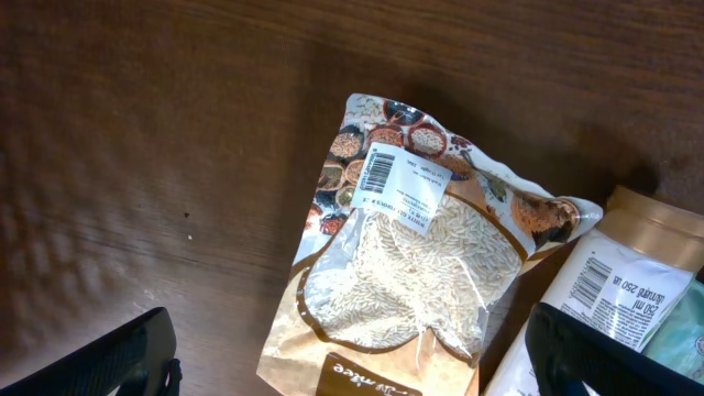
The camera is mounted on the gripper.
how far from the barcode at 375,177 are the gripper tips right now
11.6 centimetres

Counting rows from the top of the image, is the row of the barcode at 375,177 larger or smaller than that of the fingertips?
smaller

